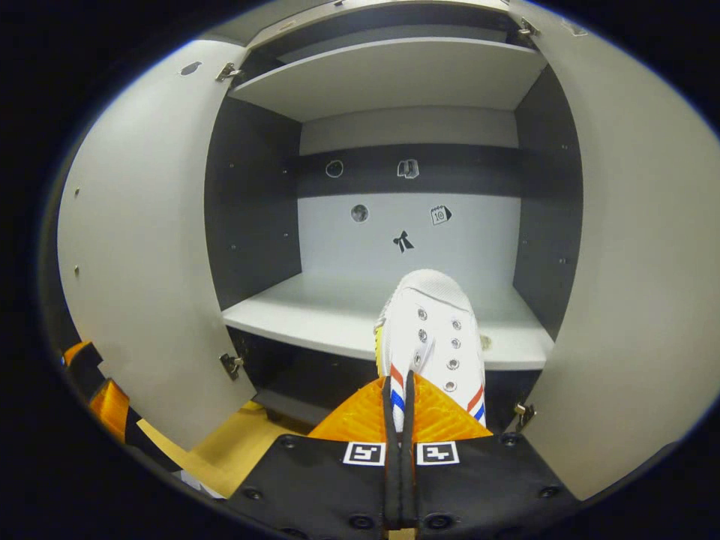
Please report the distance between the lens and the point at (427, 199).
44.7 centimetres.

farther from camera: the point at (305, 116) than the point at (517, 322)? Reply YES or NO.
YES.

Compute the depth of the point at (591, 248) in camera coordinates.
12.6 centimetres.

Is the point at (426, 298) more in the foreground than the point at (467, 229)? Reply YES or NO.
YES.

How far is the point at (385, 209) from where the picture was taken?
48.4 centimetres.

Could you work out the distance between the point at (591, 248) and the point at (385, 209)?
40.1 centimetres.

